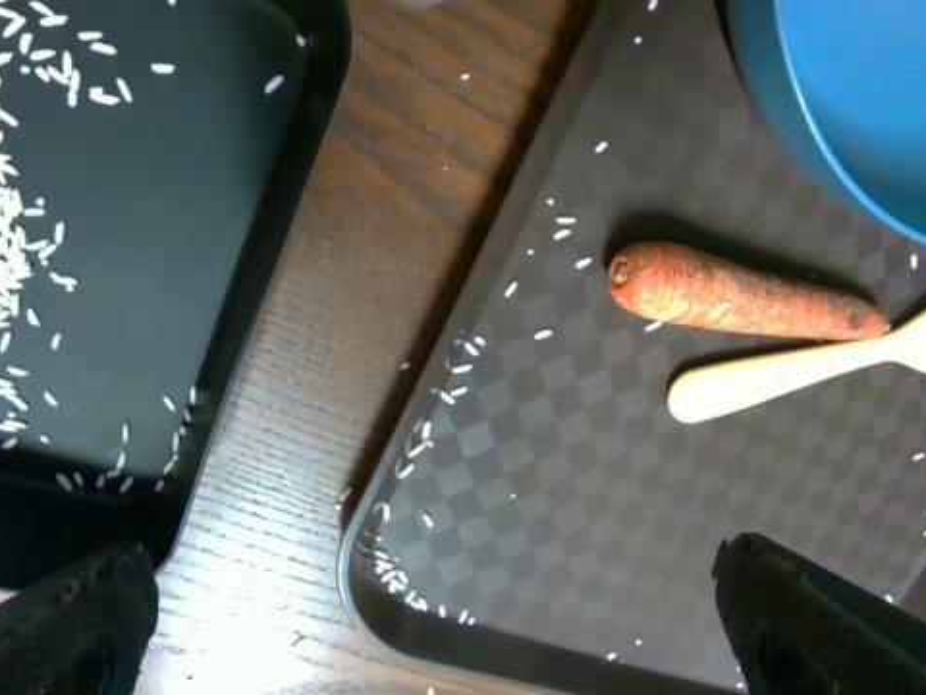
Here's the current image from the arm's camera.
Sideways bump of the light blue cup with the gripper: trailing edge is left or right, camera view?
(1) right
(2) left
2
After a pan to centre the light blue cup that stops halfway, on which side of centre does the light blue cup remain, left or right?
(1) left
(2) right
2
